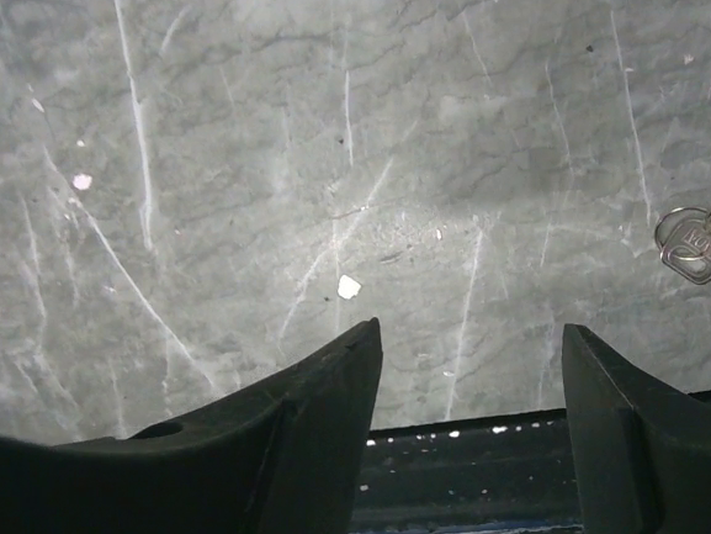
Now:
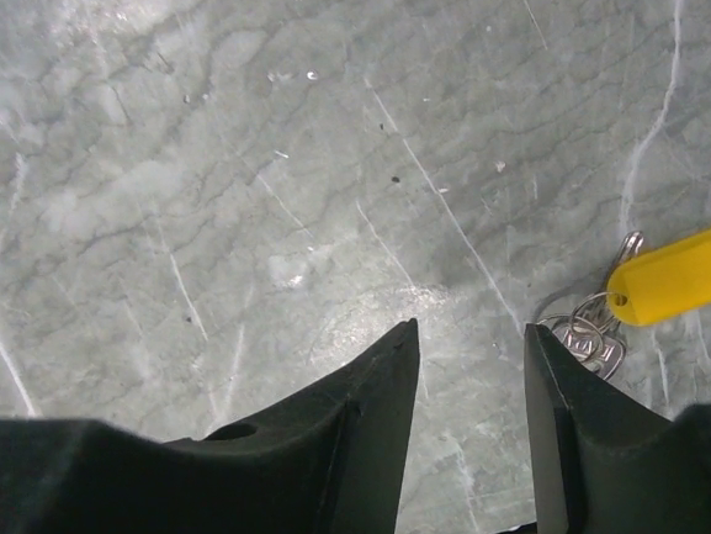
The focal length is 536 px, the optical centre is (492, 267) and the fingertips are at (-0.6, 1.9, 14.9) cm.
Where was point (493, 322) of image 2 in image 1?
[628, 206]
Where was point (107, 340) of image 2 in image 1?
[251, 145]
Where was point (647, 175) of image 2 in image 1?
out of view
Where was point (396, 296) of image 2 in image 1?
[549, 161]
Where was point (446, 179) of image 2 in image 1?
[636, 59]
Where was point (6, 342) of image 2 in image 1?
[148, 125]
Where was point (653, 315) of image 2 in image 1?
out of view
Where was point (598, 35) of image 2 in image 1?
out of view
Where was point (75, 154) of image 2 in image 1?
out of view
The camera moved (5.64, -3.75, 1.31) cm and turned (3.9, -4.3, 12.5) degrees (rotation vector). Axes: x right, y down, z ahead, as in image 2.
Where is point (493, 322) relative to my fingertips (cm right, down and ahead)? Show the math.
In image 1: (628, 206)
Lens distortion: small
Corrected for the turn = (628, 206) rotated by (-3.9, 4.3, -12.5) degrees = (657, 209)
Disparity in x = 657 - 493 = 164 px
Pixels from centre = 657 - 492 = 165 px
Depth = (focal length · move right - pixels from centre · move ahead) / disparity = (536 · 5.64 - 165 · 1.31) / 164 = (3023.04 - 216.15) / 164 = 2806.89 / 164 = 17.1 cm
Right of the camera = (x - centre x) · depth / focal length = (493 - 492) · 17.1 / 536 = 0.0 cm
Down from the camera = (y - centre y) · depth / focal length = (322 - 267) · 17.1 / 536 = 1.8 cm
From the fingertips = (right, down, depth) - fingertips = (0.0, 1.8, 17.1) - (-0.6, 1.9, 14.9) = (0.6, -0.1, 2.2) cm
If I closed now, would that point be between the fingertips? maybe
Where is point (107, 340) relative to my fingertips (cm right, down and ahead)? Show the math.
In image 1: (251, 145)
Lens distortion: small
Corrected for the turn = (251, 145) rotated by (-3.9, 4.3, -12.5) degrees = (284, 234)
Disparity in x = 284 - 107 = 177 px
Pixels from centre = 284 - 492 = -208 px
Depth = (focal length · move right - pixels from centre · move ahead) / disparity = (536 · 5.64 - (-208) · 1.31) / 177 = (3023.04 - (-272.48)) / 177 = 3295.52 / 177 = 18.6 cm
Right of the camera ≈ -13.5 cm
Down from the camera ≈ 2.6 cm
From the fingertips = (right, down, depth) - fingertips = (-13.5, 2.6, 18.6) - (-0.6, 1.9, 14.9) = (-12.9, 0.7, 3.7) cm
If I closed now, would that point be between the fingertips? no
